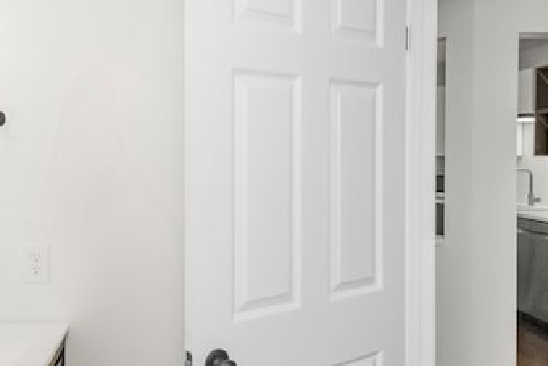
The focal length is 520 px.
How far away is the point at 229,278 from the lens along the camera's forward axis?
1.34 m

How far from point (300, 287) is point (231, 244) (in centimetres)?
27

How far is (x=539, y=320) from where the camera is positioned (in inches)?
186

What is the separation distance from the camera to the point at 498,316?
3.23 metres

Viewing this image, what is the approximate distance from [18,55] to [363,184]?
49.5 inches

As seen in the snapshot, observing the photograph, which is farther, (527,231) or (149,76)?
(527,231)

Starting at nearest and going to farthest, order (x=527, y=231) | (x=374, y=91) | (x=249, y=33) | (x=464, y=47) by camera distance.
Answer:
(x=249, y=33), (x=374, y=91), (x=464, y=47), (x=527, y=231)

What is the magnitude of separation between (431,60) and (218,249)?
41.3 inches

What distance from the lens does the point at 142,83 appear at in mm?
1819

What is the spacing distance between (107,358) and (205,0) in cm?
129

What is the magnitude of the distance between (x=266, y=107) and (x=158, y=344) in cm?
100

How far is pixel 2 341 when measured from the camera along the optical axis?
1556 millimetres

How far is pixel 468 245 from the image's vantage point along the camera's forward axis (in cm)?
319

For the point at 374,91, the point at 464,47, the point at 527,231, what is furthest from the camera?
the point at 527,231

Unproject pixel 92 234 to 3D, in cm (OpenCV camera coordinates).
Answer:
(-66, 19, 179)

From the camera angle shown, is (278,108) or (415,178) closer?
(278,108)

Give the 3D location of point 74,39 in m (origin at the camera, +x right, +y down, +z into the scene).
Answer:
(-0.71, -0.52, 1.75)

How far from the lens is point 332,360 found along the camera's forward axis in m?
1.59

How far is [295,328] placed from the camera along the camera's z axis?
1485 millimetres

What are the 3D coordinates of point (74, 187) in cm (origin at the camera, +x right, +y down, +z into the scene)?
(-72, 2, 177)

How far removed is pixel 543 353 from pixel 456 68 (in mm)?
2344

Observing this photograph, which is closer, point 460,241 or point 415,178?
point 415,178

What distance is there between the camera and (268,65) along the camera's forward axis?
4.57 ft
